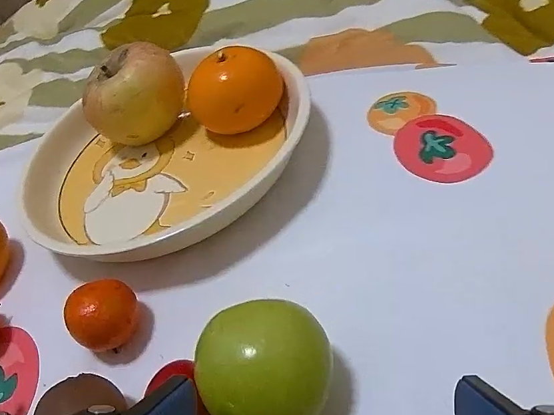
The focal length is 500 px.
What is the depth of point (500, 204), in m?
0.257
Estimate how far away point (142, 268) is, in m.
0.267
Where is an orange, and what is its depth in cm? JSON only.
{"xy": [235, 88], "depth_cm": 28.3}
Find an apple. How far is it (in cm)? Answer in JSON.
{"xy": [135, 94], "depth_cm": 28.3}
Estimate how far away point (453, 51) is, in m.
0.638
